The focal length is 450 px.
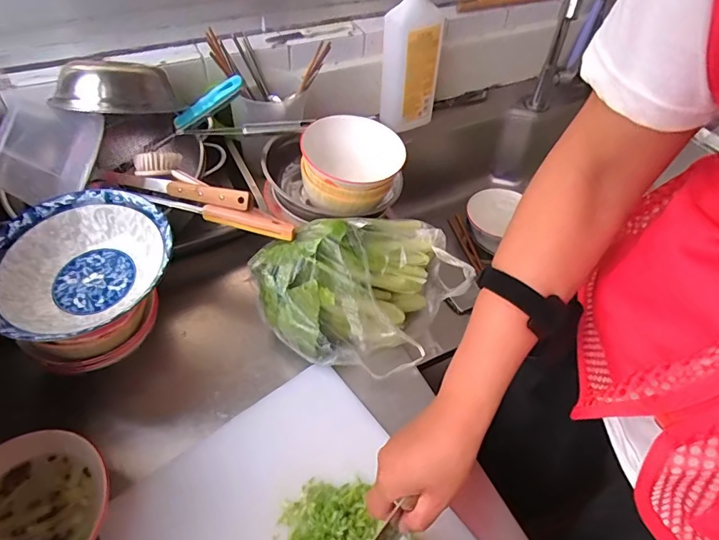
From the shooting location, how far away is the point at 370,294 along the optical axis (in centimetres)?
57.6

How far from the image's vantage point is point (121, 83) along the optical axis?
22.84 inches

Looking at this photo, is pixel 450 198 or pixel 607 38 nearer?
pixel 607 38

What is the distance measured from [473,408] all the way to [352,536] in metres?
0.183

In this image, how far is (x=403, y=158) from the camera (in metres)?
0.652

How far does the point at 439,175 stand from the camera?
3.387 feet

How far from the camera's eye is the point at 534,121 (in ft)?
3.383

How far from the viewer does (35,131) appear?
0.601 m

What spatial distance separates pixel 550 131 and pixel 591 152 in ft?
2.533

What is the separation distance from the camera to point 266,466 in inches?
20.64

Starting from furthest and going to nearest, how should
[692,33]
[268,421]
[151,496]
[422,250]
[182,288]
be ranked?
[182,288] → [422,250] → [268,421] → [151,496] → [692,33]

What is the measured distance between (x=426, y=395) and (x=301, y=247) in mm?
246

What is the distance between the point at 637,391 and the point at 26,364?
0.647 m

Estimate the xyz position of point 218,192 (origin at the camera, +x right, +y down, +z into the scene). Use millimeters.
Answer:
(-186, -101, 588)

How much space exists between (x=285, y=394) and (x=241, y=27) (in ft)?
2.102

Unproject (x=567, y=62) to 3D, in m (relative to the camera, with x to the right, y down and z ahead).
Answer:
(0.461, -0.462, 1.028)

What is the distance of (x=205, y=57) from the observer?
2.508ft

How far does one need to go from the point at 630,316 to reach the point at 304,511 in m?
0.353

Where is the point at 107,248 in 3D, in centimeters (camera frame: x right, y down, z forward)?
(-30.5, -2.6, 53.8)

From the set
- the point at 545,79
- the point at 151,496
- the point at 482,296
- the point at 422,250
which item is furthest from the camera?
the point at 545,79

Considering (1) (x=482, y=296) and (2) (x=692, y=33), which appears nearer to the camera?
(2) (x=692, y=33)

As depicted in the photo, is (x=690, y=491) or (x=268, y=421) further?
(x=268, y=421)

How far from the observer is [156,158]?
603 mm
